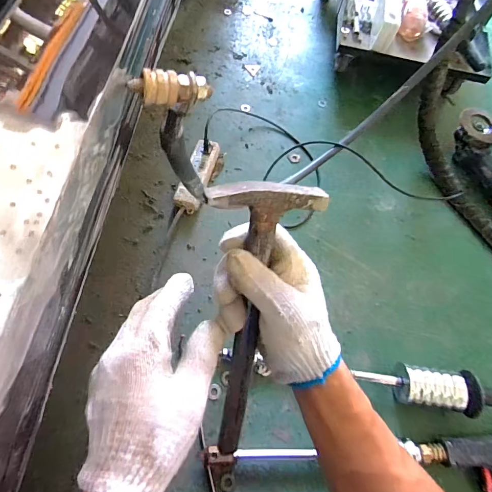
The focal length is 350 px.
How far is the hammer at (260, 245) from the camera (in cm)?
32.0
